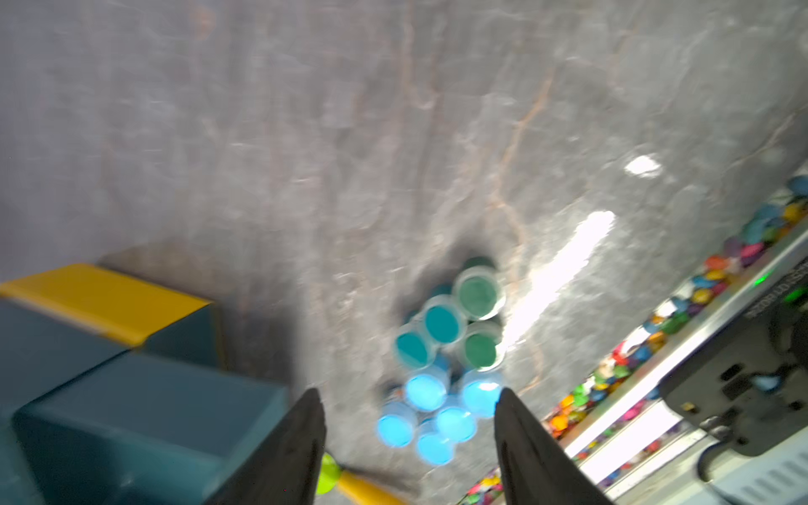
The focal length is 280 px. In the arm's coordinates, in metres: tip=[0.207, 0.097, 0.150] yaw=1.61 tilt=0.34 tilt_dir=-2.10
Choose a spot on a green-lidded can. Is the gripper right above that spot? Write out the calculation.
Green-lidded can: at (478, 291)
Where the gripper would land: (457, 264)
Gap right in the image ~ 0.018 m
Gap up in the image ~ -0.005 m
Image right, in the arm's axes = (cos(yaw), sin(yaw)) = (cos(1.61), sin(1.61)) = (-0.039, 0.999)
Image up, in the arm's axes = (-sin(yaw), cos(yaw)) = (-0.999, -0.039)
Move = gap right * image right + gap up * image up = 0.018 * (-0.039, 0.999) + (-0.005) * (-0.999, -0.039) = (0.004, 0.018) m
Target = tip + move = (0.207, 0.097) + (0.004, 0.018) = (0.211, 0.115) m
Length of the move = sqrt(0.004**2 + 0.018**2) = 0.018 m
Lined up (within 0.02 m)? 0.018 < 0.02, so yes
